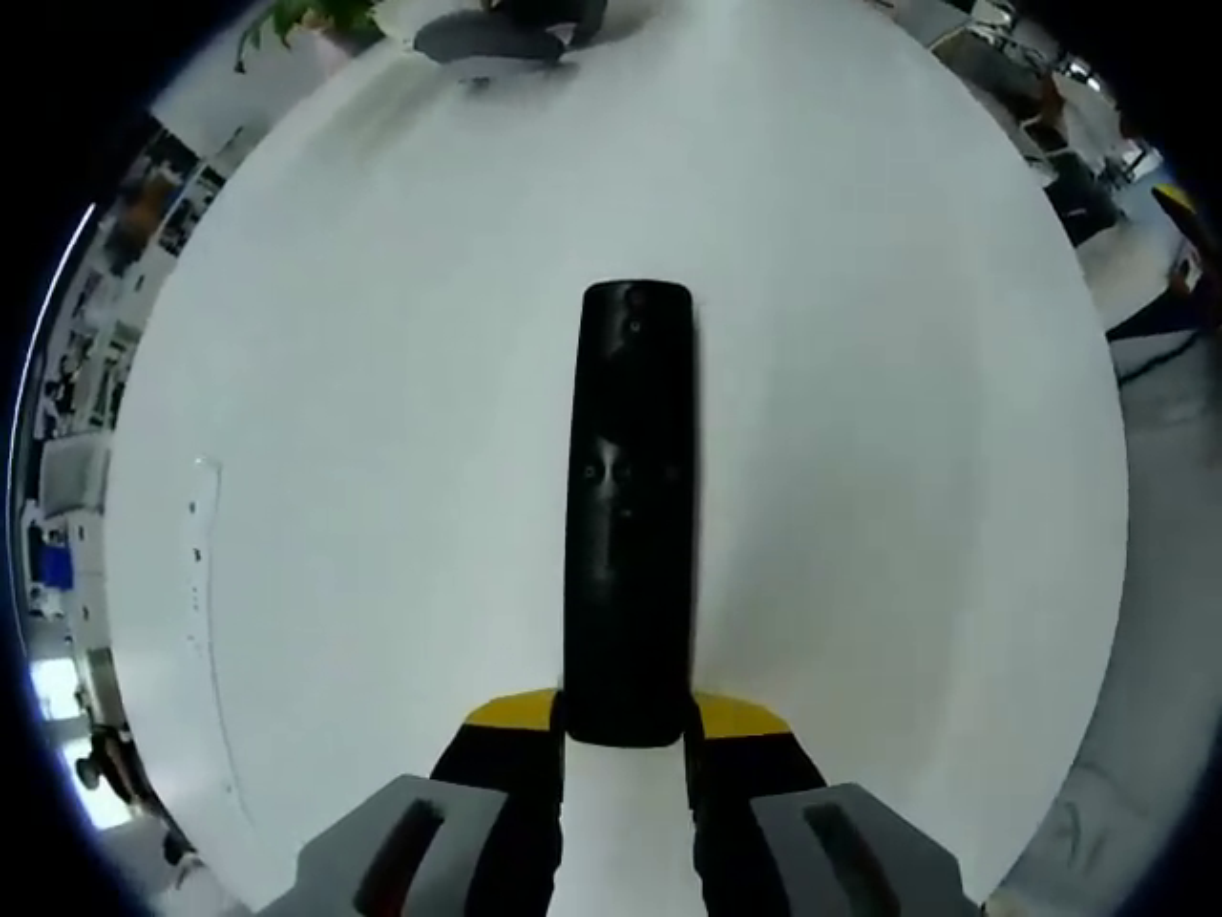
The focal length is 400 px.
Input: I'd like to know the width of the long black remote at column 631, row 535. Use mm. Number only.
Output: 36
